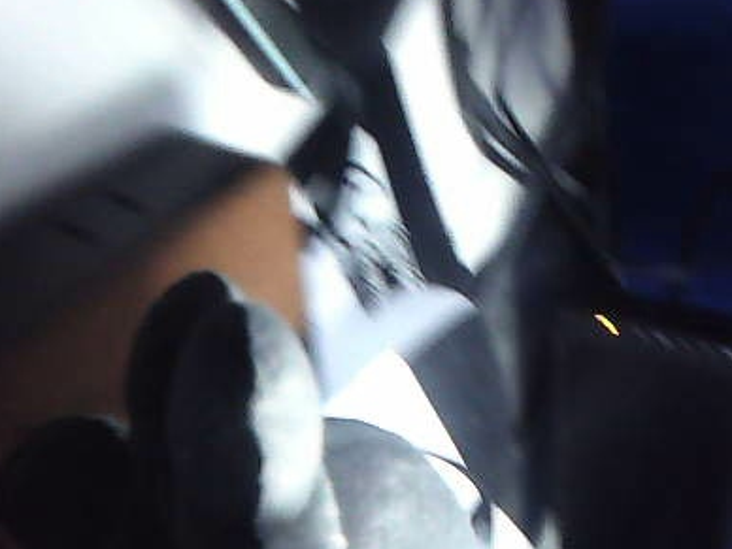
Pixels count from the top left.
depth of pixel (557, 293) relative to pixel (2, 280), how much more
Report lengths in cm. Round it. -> Estimated 23 cm.
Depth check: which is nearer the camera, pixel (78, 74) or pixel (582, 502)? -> Looks like pixel (78, 74).
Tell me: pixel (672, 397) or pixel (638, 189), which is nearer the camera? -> That would be pixel (672, 397).
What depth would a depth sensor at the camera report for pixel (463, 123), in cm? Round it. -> Roughly 34 cm.
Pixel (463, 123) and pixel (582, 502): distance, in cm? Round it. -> Around 23 cm, point to point.
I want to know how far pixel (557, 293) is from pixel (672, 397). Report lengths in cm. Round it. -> Roughly 7 cm.
